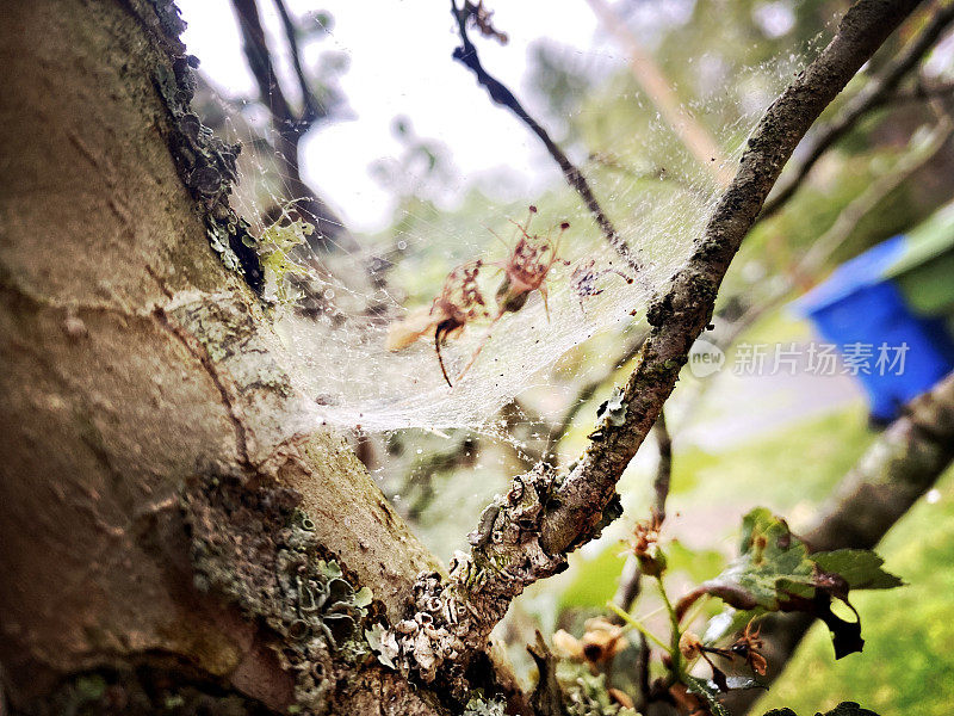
shallower of the spot at 137,121 and the green leaf located at 798,576 ... The spot at 137,121.
est. distance the green leaf located at 798,576 to the spot at 228,599 ... 15 cm.
the spot at 228,599 distance from lens ... 13 cm.
3D distance between the spot at 189,430 and the spot at 137,121 ... 7 cm.
sensor-to-spot at 189,430 distance ... 14 cm.
range to the spot at 23,54 ... 13 cm.
